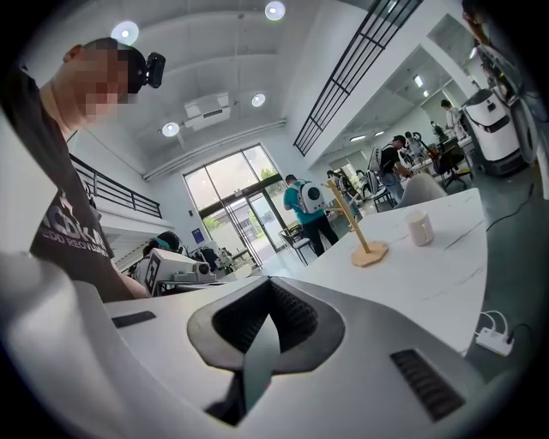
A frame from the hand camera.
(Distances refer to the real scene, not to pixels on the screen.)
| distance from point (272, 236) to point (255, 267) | 126 centimeters |
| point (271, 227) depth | 467 centimeters |
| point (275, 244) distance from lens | 461 centimeters |
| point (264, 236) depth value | 459 centimeters |
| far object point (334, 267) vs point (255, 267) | Point (255, 267) |
